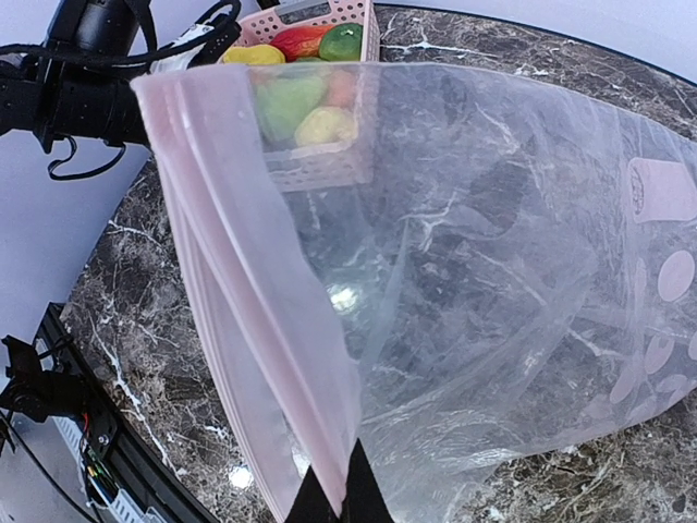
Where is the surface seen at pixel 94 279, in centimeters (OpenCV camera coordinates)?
(-38.2, 2.7, 49.9)

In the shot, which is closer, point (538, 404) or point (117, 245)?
point (538, 404)

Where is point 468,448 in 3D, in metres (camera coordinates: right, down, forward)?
(0.106, 0.151, 0.265)

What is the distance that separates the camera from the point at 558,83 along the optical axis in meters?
0.350

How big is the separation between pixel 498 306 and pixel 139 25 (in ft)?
1.209

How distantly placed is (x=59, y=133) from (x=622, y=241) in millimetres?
483

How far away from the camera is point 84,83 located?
0.691 feet

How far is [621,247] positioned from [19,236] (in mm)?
784

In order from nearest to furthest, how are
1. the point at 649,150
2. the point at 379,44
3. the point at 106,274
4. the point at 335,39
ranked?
the point at 649,150
the point at 335,39
the point at 379,44
the point at 106,274

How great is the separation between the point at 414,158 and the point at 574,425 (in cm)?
28.3

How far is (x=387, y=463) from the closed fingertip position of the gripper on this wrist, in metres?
0.224

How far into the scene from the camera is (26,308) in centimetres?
49.4

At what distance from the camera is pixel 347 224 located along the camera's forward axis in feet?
1.155

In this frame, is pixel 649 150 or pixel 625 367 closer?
pixel 625 367

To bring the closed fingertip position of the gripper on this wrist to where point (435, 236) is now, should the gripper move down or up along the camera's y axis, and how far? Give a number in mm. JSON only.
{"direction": "up", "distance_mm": 75}

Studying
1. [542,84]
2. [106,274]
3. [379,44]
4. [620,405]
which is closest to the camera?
[620,405]

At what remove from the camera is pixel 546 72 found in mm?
361

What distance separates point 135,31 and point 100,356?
41.9 cm

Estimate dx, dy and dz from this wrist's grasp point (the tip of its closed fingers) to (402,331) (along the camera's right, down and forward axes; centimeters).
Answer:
(5.5, 0.8, 22.1)

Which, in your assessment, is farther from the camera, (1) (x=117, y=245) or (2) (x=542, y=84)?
(1) (x=117, y=245)

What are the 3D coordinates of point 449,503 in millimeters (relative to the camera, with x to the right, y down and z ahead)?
(91, 198, 254)

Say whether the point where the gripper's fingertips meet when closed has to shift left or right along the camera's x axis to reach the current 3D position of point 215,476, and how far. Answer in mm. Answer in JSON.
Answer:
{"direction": "left", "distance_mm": 127}

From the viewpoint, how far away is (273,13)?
453 millimetres

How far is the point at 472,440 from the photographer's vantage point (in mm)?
266

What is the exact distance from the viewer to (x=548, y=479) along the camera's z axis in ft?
0.767

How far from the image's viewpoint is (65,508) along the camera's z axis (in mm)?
372

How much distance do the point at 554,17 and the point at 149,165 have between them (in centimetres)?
65.0
